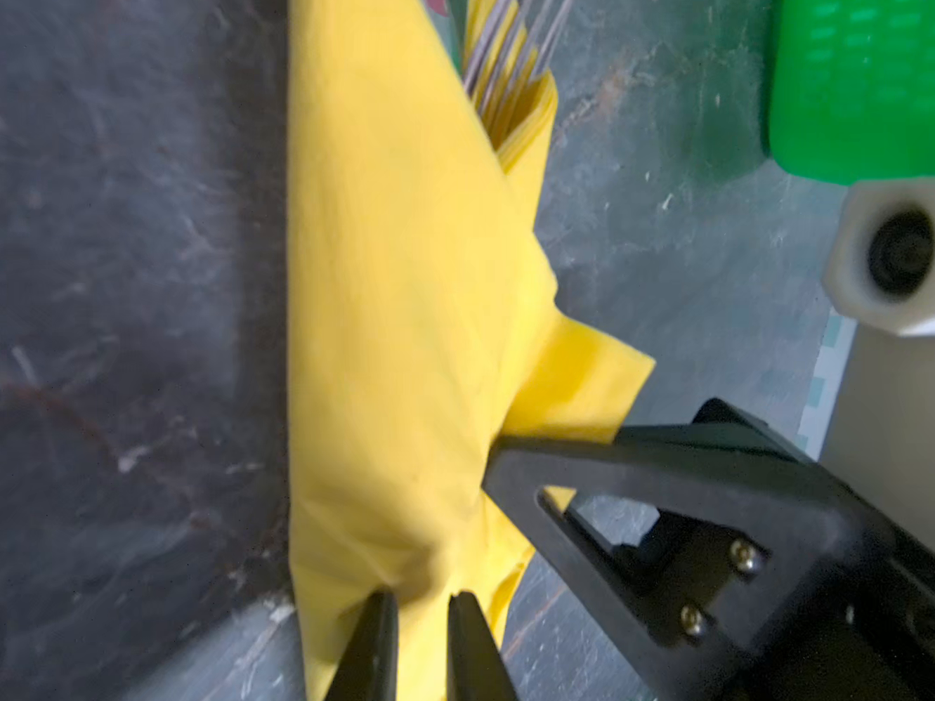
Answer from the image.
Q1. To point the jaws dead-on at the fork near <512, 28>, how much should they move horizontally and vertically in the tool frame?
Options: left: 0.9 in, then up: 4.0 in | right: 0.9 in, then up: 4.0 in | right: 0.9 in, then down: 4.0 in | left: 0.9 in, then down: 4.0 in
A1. right: 0.9 in, then up: 4.0 in

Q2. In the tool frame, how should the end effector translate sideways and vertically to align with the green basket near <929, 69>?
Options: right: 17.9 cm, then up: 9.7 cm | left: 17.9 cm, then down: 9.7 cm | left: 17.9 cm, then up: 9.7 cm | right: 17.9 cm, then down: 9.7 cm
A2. right: 17.9 cm, then up: 9.7 cm

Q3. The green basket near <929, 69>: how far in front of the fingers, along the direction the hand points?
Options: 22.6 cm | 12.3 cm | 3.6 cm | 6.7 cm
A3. 12.3 cm

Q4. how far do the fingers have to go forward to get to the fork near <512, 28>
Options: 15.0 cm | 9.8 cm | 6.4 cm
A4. 6.4 cm

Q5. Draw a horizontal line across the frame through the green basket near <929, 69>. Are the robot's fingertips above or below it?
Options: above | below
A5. below

